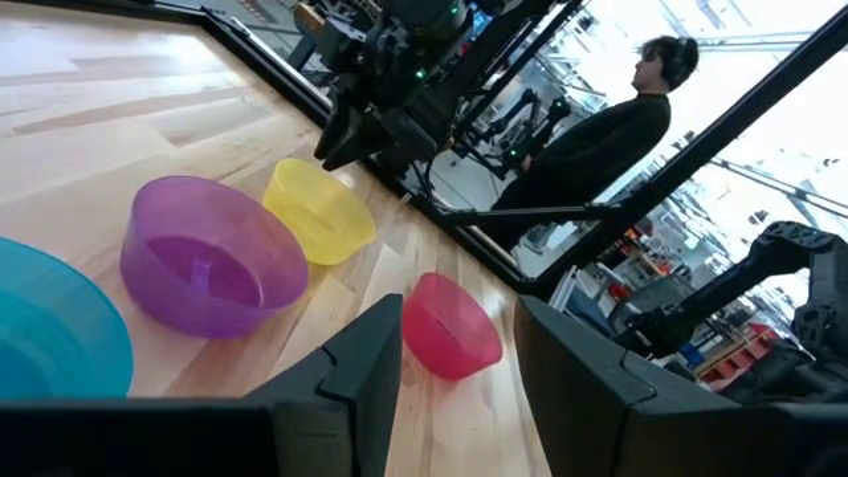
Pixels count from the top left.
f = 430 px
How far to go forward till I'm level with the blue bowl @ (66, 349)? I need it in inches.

2.8 in

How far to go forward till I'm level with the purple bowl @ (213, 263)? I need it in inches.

7.9 in

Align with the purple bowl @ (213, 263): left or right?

left

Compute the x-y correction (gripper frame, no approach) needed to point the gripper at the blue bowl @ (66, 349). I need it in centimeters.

17.8 cm left, 5.9 cm down

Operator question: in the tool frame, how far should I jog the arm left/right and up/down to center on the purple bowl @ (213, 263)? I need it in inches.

6.7 in left, 2.7 in down

